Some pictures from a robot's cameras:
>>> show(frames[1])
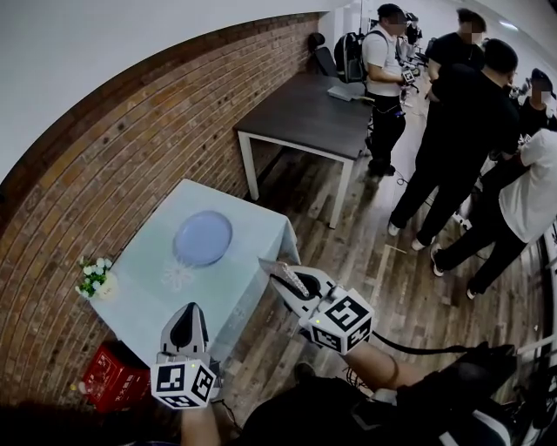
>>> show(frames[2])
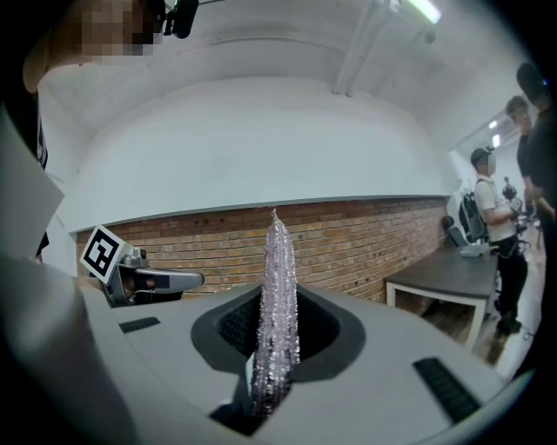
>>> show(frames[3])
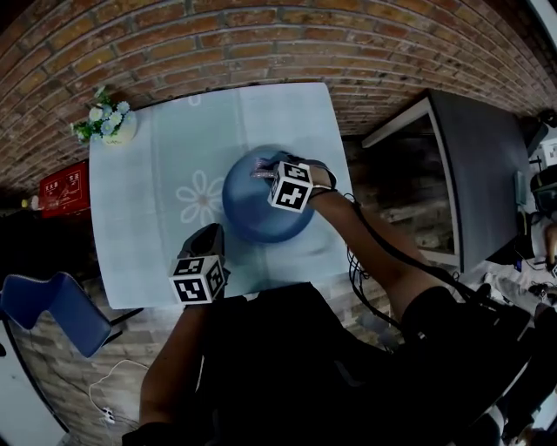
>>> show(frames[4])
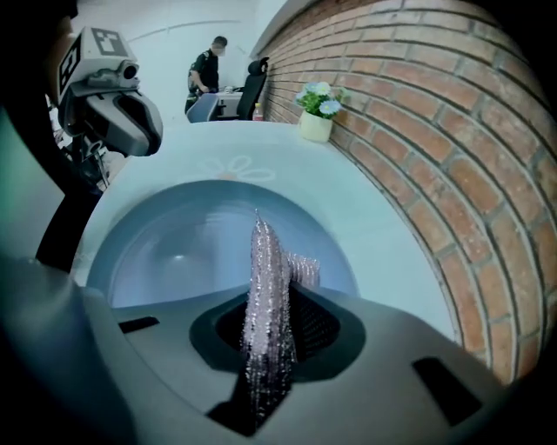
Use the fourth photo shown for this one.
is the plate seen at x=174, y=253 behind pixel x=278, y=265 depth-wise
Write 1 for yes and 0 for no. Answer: 1
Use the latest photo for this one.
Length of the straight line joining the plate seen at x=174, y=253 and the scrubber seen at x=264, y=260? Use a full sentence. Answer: As the crow flies, the plate seen at x=174, y=253 to the scrubber seen at x=264, y=260 is 104 millimetres.
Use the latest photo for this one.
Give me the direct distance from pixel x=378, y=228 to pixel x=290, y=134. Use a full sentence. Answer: Measured point to point, pixel x=378, y=228 and pixel x=290, y=134 are 367 millimetres apart.
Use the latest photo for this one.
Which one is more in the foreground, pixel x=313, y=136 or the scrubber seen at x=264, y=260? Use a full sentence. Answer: When pixel x=313, y=136 and the scrubber seen at x=264, y=260 are compared by distance to the camera, the closer is the scrubber seen at x=264, y=260.
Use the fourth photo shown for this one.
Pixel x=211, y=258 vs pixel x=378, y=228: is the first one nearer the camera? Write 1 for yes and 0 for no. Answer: 1
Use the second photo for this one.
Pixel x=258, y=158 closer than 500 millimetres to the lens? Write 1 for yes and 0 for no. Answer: 0
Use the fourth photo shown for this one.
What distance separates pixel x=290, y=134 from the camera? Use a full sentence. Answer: The estimated depth of pixel x=290, y=134 from the camera is 377 millimetres.
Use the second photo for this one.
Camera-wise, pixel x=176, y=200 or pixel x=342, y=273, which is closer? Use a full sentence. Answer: Between pixel x=176, y=200 and pixel x=342, y=273, the one closer to the camera is pixel x=176, y=200.
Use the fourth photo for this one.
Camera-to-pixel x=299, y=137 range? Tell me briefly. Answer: The distance between the lens and pixel x=299, y=137 is 370 millimetres.
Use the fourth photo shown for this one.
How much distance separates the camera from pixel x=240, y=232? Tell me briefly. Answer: The camera's distance to pixel x=240, y=232 comes out to 141 millimetres.
